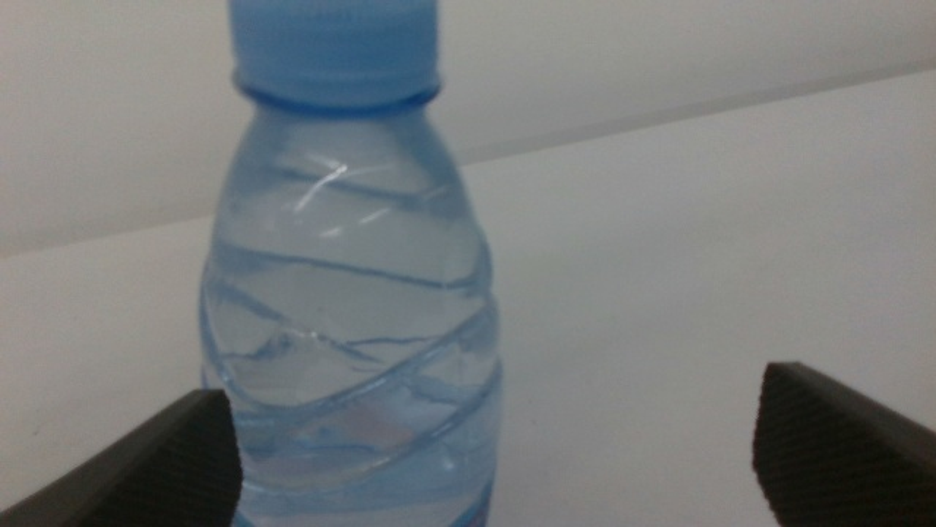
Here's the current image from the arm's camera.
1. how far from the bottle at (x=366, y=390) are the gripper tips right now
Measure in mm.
134 millimeters
